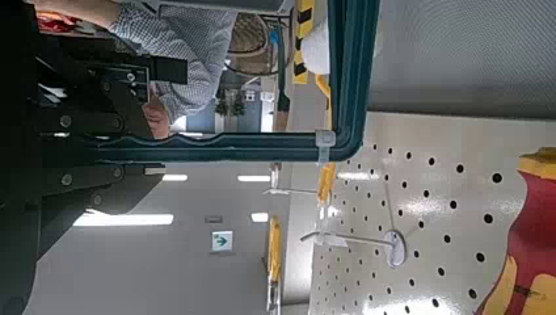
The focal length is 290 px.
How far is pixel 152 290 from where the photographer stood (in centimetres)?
258.6

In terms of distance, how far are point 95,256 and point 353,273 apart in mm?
3239

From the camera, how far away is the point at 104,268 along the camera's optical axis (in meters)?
2.74

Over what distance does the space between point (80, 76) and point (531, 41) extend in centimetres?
27.0

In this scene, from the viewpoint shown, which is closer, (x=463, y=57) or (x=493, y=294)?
(x=493, y=294)

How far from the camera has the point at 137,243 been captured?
10.026 ft

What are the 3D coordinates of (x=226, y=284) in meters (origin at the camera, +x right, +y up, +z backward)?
(-0.515, -1.189, -2.730)

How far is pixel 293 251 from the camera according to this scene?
91.40 inches

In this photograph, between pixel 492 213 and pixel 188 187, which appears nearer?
pixel 492 213

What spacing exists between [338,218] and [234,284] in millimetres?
2630

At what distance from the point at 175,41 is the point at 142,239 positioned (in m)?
2.78

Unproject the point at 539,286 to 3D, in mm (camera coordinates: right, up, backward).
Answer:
(75, -37, -82)

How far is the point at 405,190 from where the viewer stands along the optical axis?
27.3 cm

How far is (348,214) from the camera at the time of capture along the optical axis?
15.08 inches

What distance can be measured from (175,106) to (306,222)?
4.824 feet

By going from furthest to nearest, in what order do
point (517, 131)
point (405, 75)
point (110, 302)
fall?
point (110, 302) → point (405, 75) → point (517, 131)

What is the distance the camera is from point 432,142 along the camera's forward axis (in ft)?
0.80

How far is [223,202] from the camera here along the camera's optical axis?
3.54 metres

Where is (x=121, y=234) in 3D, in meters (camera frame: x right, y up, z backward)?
(-1.749, -0.812, -3.122)

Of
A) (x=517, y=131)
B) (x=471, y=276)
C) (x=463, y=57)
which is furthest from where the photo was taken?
(x=463, y=57)

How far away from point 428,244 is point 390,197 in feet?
0.21

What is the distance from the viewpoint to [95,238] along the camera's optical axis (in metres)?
3.01

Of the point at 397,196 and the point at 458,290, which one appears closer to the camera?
the point at 458,290
